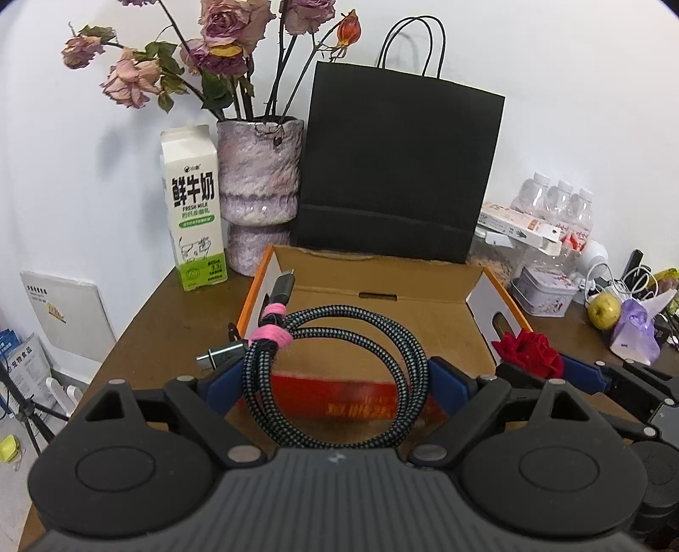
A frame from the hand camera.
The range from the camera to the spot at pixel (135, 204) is 21.3 in.
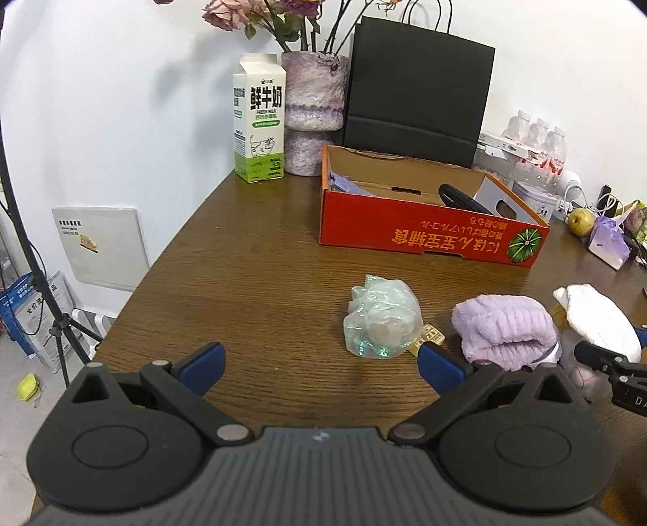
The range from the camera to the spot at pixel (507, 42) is 16.8 in.
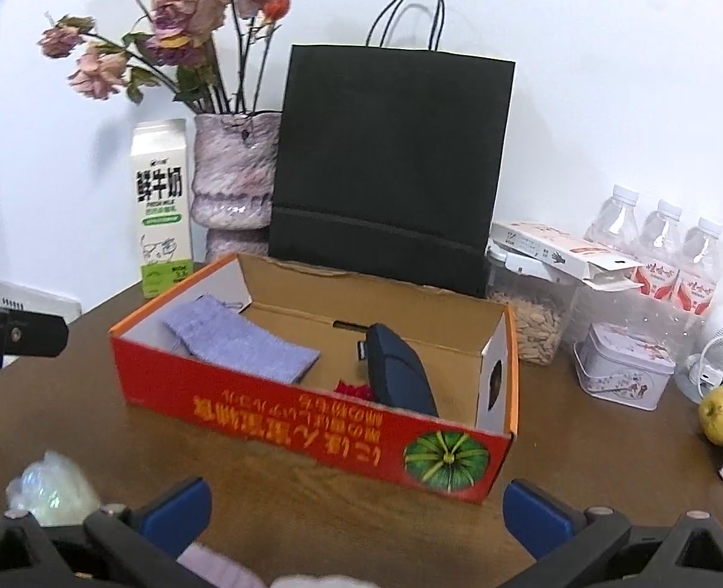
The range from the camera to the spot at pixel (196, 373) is 12.4 in.
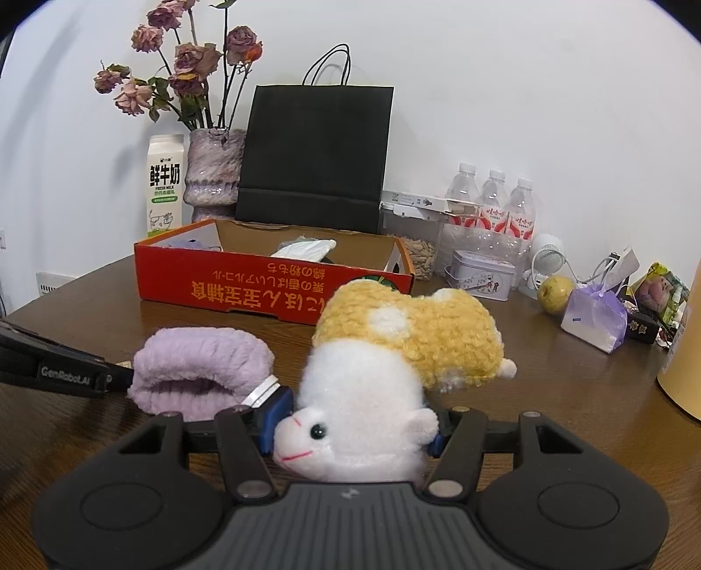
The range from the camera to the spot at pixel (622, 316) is 14.2 in.
